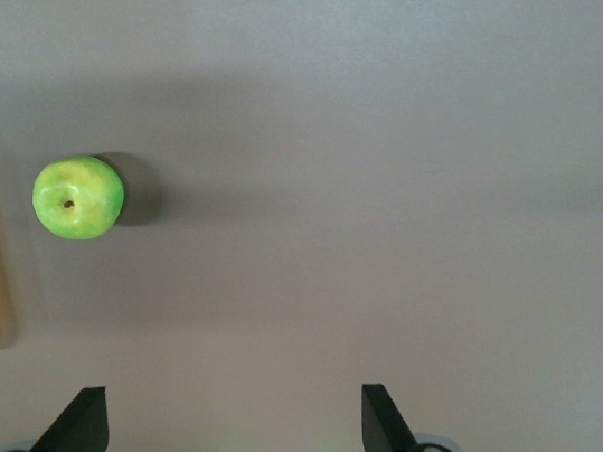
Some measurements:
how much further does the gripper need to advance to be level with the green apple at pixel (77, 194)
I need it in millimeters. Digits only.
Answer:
242
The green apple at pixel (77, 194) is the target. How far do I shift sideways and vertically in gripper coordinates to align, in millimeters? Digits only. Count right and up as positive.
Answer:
-157, 70
